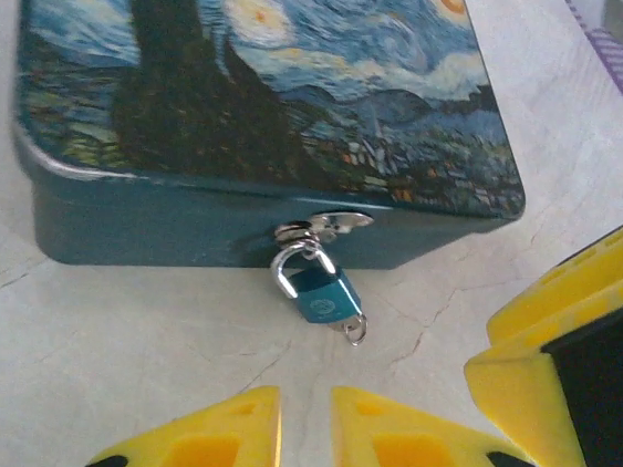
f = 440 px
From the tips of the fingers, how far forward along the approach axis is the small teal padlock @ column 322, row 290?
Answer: Approx. 7.7 centimeters.
